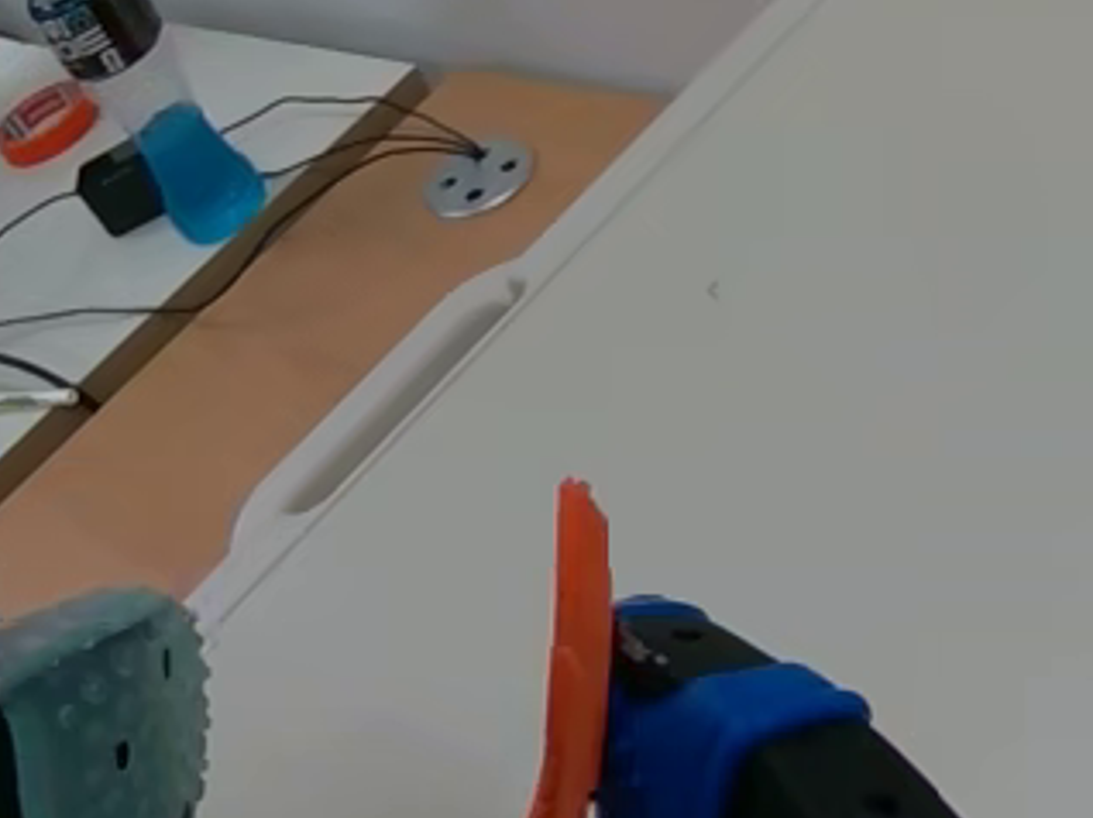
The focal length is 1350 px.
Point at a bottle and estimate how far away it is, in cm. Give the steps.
Position in the image: (97, 18)
Endpoints: (96, 97), (171, 50)
Apparent span = √((171 − 96)² + (97 − 50)²) = 89 px
True span ≈ 5.7 cm
Distance from the camera = focal length × true span / apparent span = 1350 × 5.7 / 89 = 86.5 cm
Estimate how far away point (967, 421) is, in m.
0.326
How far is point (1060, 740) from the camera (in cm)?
27.1
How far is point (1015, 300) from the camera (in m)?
0.343
